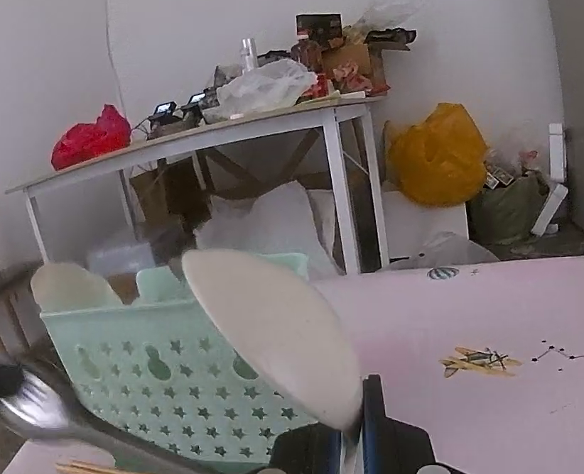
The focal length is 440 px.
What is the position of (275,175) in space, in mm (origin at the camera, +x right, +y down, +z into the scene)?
(-82, -293, 2078)

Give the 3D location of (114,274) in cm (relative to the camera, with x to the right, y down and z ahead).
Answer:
(-62.4, 11.8, 144.2)

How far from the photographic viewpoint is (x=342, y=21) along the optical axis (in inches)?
78.49

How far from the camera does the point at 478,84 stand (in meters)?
1.884

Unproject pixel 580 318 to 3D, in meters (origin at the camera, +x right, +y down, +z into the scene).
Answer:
(0.279, 0.074, 0.353)

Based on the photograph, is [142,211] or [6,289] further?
[142,211]

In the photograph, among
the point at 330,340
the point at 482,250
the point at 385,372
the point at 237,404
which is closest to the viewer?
the point at 330,340

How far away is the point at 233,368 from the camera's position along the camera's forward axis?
0.229 m

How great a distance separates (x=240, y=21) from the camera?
2.149m

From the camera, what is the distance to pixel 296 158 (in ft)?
6.521

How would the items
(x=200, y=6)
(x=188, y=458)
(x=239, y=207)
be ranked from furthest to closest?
(x=200, y=6) > (x=239, y=207) > (x=188, y=458)

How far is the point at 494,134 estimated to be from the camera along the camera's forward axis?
75.53 inches

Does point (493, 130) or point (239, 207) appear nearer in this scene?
point (239, 207)

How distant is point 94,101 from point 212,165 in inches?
34.31

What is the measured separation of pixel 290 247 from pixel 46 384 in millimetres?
1422

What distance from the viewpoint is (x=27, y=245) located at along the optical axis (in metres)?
1.832

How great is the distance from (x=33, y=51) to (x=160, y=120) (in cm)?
104.5

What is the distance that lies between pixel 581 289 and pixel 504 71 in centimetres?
180.3

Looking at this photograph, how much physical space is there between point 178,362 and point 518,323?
0.318 metres

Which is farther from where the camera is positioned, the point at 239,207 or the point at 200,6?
the point at 200,6

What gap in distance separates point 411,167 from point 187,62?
1441mm

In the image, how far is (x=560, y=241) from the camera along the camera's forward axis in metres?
1.704

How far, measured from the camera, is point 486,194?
5.699ft
